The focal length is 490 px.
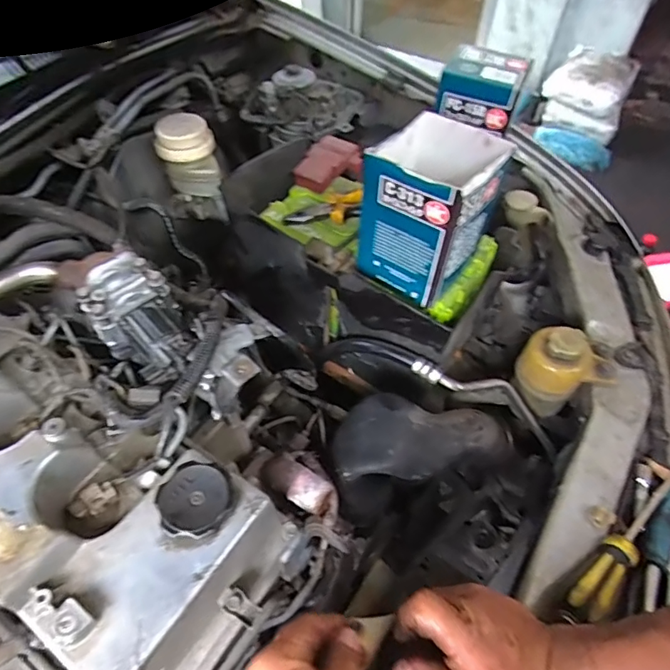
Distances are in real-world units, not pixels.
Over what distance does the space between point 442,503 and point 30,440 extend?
2.450 ft

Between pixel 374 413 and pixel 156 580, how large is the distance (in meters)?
0.273

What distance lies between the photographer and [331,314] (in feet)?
2.251

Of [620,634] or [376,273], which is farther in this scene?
[376,273]

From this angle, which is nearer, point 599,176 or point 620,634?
point 620,634

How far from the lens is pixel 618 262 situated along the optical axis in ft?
2.385

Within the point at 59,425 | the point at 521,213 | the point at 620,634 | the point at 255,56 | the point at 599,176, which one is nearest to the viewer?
the point at 620,634

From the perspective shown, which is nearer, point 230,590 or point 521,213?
point 230,590

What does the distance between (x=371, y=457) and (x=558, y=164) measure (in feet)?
1.689

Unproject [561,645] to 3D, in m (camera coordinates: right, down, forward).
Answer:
(0.166, 0.227, 0.356)

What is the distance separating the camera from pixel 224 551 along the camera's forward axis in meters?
0.408

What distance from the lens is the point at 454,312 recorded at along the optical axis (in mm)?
584

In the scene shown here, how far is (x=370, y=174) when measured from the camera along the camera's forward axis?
489 mm

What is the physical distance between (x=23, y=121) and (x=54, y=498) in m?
0.453

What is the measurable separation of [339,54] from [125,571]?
0.767m

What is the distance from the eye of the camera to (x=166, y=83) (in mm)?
742

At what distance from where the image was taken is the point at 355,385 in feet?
2.471

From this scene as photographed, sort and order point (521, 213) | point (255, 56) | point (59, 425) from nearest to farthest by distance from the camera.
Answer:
point (59, 425) → point (521, 213) → point (255, 56)

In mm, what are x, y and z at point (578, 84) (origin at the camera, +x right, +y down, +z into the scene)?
(1134, -1163, 2268)

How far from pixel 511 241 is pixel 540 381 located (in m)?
0.183

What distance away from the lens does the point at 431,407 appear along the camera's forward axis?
0.715 metres

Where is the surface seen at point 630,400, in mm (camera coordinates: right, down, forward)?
(342, 76, 565)

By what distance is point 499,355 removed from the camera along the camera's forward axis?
2.726 feet
